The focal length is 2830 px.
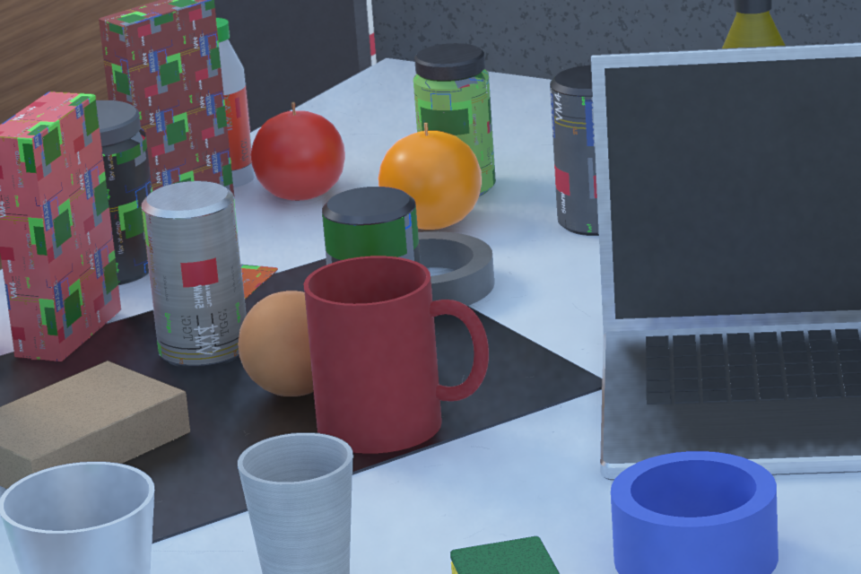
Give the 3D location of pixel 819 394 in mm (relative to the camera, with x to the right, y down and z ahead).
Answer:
(261, 72, 1901)

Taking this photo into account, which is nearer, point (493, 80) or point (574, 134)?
point (574, 134)

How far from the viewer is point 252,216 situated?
7.607 ft

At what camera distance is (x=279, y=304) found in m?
1.95

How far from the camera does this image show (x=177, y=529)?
180.8 cm

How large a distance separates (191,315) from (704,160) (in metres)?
0.38

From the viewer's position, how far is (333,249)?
1976mm

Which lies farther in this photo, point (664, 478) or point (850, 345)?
point (850, 345)

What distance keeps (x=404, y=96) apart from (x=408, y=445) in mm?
733

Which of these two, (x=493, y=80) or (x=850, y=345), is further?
(x=493, y=80)

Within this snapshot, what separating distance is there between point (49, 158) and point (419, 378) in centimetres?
33.7

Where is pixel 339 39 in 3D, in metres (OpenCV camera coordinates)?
(-0.140, -0.380, 4.346)

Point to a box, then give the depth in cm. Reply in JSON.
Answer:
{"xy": [56, 227], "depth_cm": 204.2}

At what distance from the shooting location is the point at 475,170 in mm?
2242

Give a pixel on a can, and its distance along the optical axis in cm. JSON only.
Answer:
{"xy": [195, 273], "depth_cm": 200.6}

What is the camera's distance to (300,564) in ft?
5.48

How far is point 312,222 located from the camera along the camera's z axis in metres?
2.30

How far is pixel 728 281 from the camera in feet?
6.59

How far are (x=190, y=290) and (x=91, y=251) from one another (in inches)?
4.74
